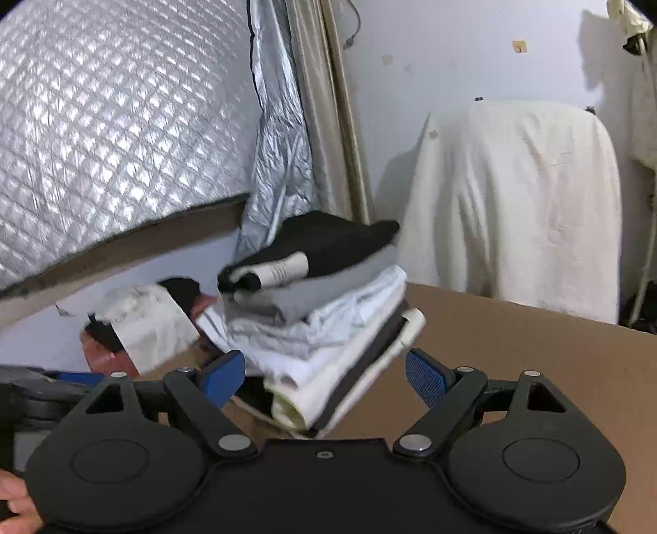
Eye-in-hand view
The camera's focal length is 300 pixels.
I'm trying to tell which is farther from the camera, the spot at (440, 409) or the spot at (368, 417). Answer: spot at (368, 417)
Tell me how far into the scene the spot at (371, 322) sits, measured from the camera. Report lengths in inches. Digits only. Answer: 16.6
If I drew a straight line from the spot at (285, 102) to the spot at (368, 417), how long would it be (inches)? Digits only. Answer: 47.4
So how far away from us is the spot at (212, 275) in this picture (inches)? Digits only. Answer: 44.6
